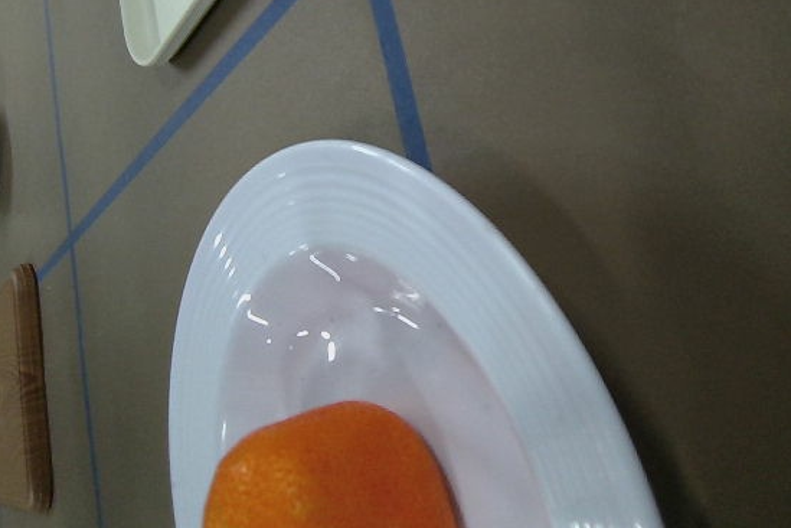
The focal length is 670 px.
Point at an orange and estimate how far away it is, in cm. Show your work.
Location: (343, 471)
Edges: (216, 470), (440, 470)
Size in pixels = 440 - 216 = 224 px
Physical size ~ 6.1 cm
Distance from the camera = focal length * physical size / size in pixels = 670 * 6.1 / 224 = 18.2 cm
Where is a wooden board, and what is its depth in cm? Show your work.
Location: (10, 406)
Edges: (1, 289), (17, 506)
Size in pixels = sqrt((17 - 1)**2 + (506 - 289)**2) = 218 px
Physical size ~ 20.4 cm
Distance from the camera = focal length * physical size / size in pixels = 670 * 20.4 / 218 = 62.7 cm
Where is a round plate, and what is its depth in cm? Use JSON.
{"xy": [346, 279], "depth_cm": 20.0}
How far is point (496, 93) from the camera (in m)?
0.188
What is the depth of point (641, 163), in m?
0.155
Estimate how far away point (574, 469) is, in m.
0.129
